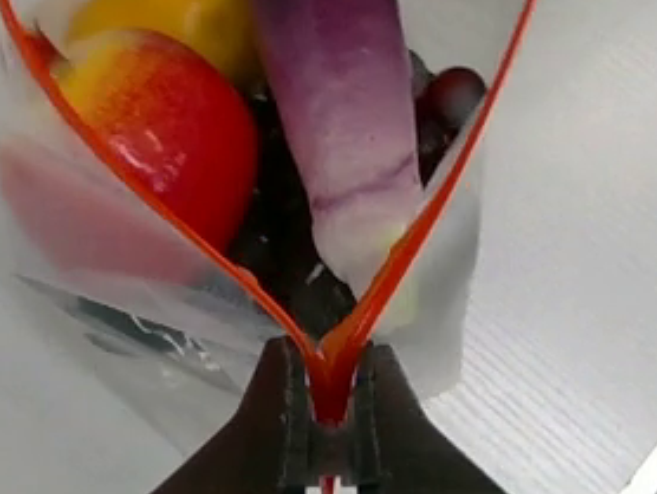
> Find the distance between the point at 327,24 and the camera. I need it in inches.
9.6 in
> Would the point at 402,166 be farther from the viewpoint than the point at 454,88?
Nope
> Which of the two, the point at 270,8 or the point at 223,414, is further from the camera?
The point at 223,414
